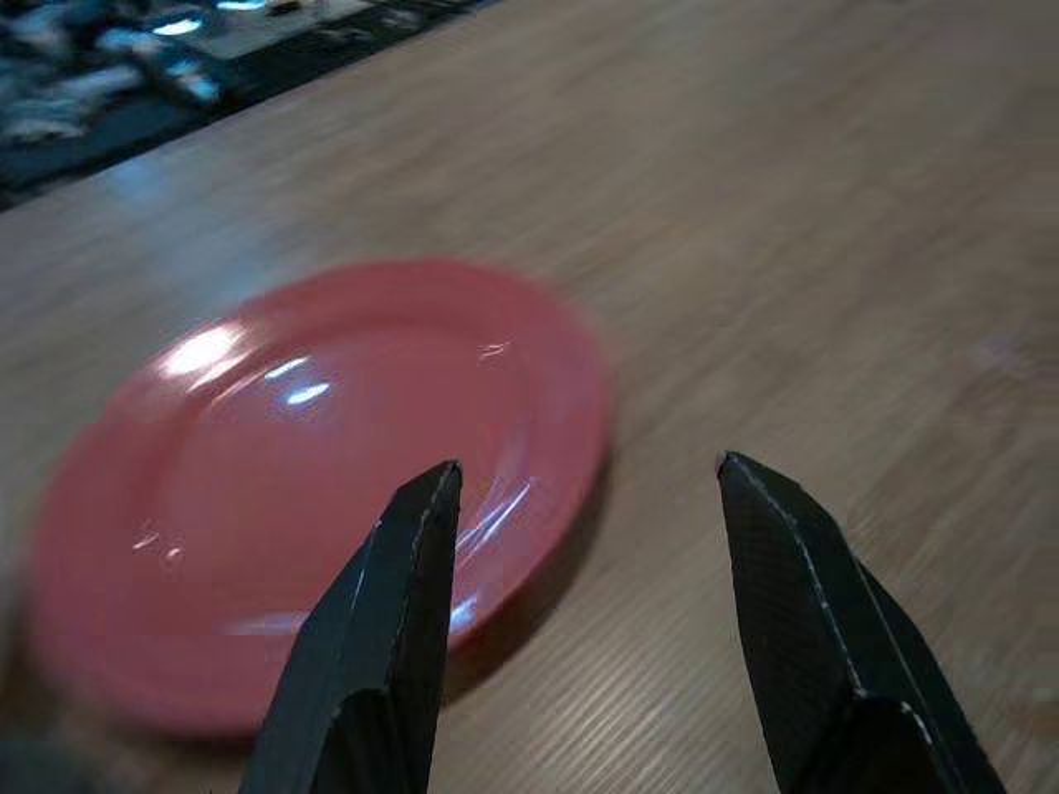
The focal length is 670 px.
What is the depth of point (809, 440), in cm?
24.6
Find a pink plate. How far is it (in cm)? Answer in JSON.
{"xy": [313, 462], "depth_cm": 28.2}
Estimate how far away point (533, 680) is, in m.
0.206
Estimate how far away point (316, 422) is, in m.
0.298
